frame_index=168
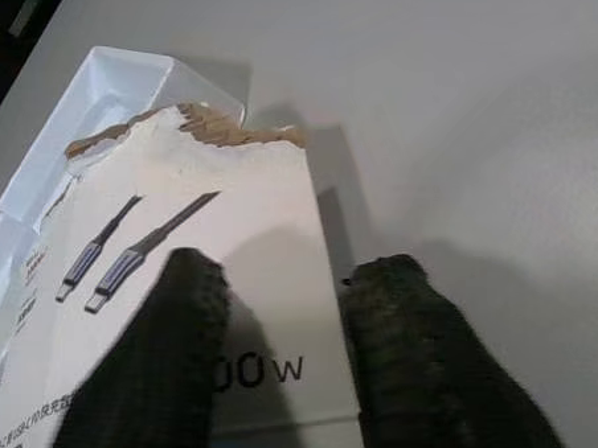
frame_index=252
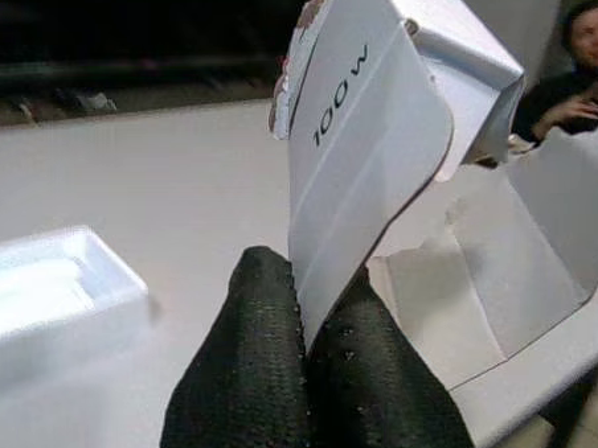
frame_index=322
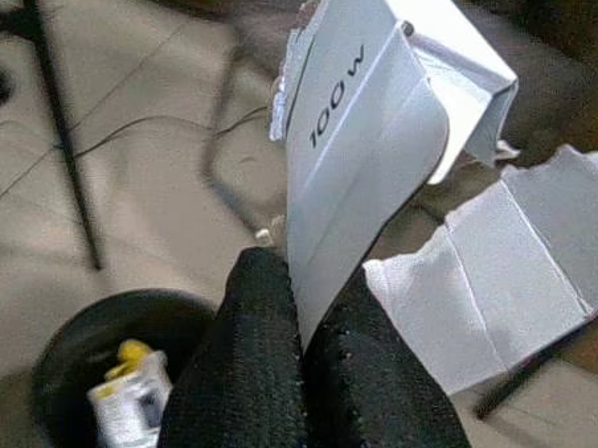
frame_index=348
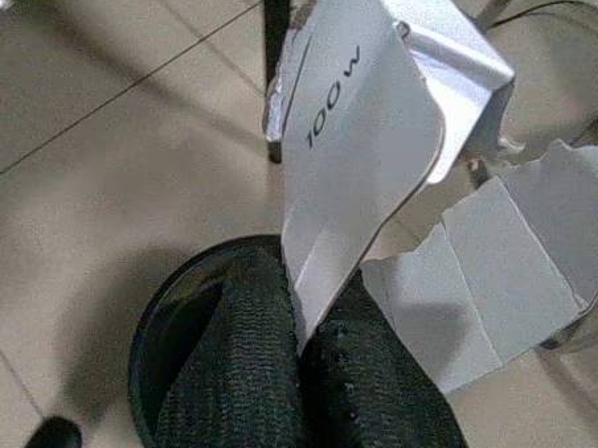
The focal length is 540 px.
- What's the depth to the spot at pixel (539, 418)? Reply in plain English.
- The depth is 66.9 cm.
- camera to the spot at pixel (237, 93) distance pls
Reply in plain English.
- Around 83.1 cm.
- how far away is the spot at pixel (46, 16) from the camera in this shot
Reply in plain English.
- Maybe 88.2 cm.
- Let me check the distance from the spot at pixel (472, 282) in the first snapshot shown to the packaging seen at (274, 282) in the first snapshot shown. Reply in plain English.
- Just about 3.7 cm.
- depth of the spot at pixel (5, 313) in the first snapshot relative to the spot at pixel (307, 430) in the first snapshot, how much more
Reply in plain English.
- Close to 17.5 cm.
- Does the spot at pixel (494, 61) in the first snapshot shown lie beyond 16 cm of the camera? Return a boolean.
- false
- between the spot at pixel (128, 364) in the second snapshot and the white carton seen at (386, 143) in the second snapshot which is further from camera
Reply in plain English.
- Looks like the spot at pixel (128, 364) in the second snapshot.
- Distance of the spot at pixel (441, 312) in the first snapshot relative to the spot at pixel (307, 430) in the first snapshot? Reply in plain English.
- Roughly 2.9 cm.
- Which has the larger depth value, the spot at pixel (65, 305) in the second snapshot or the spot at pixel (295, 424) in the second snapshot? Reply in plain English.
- The farther one is the spot at pixel (65, 305) in the second snapshot.
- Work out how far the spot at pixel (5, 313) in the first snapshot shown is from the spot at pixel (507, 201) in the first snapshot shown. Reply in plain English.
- Looks like 25.1 cm.
